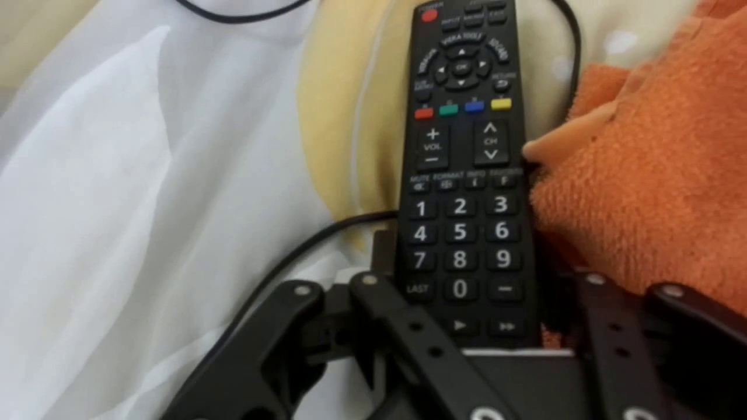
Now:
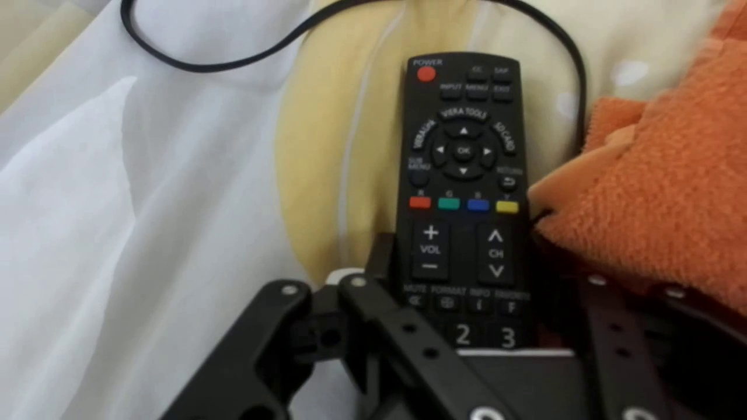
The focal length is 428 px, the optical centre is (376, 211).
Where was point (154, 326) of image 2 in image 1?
[192, 245]
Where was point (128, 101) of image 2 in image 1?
[162, 49]
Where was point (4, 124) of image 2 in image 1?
[50, 65]
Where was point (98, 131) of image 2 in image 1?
[136, 75]
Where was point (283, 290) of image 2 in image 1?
on the gripper
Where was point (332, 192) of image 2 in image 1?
[347, 136]
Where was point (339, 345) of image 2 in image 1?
on the gripper
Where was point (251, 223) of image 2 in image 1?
[274, 161]
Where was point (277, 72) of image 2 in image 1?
[298, 28]
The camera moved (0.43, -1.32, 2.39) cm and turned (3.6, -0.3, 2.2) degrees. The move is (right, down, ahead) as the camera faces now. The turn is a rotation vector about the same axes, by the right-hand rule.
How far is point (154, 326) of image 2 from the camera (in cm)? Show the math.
In image 1: (192, 245)
Lens distortion: small
Corrected for the turn = (192, 245) rotated by (-3.6, 0.3, -2.2) degrees = (195, 279)
Shift in y = 279 - 326 = -47 px
Pixels from centre = 279 - 211 = 68 px
Depth = (focal length * move down - pixels from centre * move ahead) / shift = (428 * (-1.32) - 68 * 2.39) / (-47) = (-564.96 - 162.52) / (-47) = -727.48 / (-47) = 15.5 cm
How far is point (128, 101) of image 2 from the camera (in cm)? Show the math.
In image 1: (162, 49)
Lens distortion: small
Corrected for the turn = (162, 49) rotated by (-3.6, 0.3, -2.2) degrees = (164, 87)
Shift in x = 164 - 128 = 36 px
Pixels from centre = 164 - 376 = -212 px
Depth = (focal length * move right - pixels from centre * move ahead) / shift = (428 * 0.43 - (-212) * 2.39) / 36 = (184.04 - (-506.68)) / 36 = 690.72 / 36 = 19.2 cm
